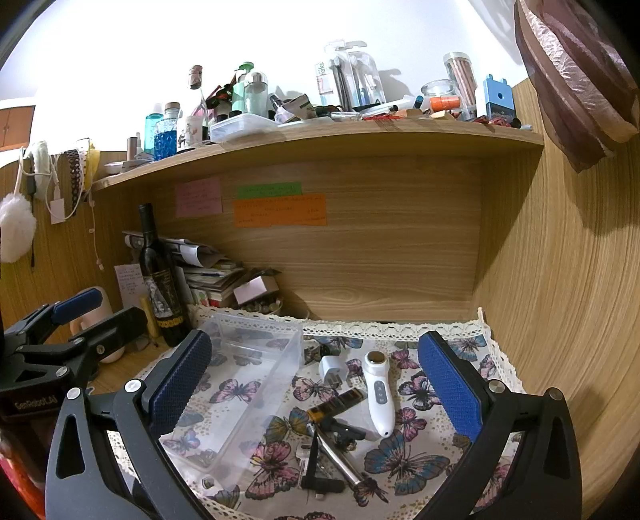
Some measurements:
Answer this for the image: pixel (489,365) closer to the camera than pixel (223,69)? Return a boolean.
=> True
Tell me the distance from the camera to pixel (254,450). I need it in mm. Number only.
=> 222
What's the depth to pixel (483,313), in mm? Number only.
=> 381
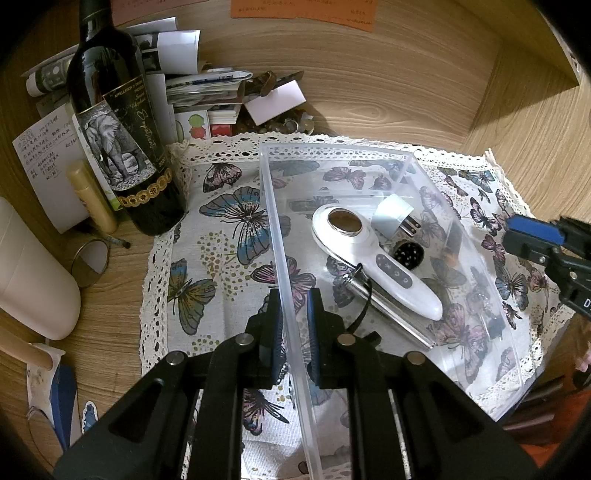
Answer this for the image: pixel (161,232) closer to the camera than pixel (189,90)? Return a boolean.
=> False
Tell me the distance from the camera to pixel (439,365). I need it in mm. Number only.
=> 150
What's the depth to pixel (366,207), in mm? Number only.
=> 244
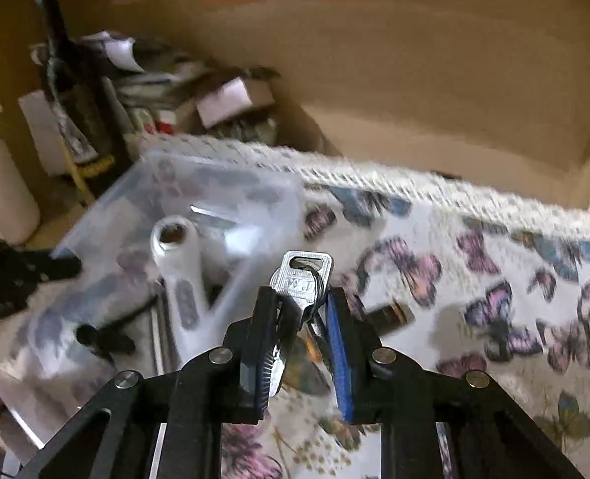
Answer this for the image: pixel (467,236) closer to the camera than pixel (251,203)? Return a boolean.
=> True
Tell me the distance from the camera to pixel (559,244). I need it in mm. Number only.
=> 244
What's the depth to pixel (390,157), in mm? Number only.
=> 380
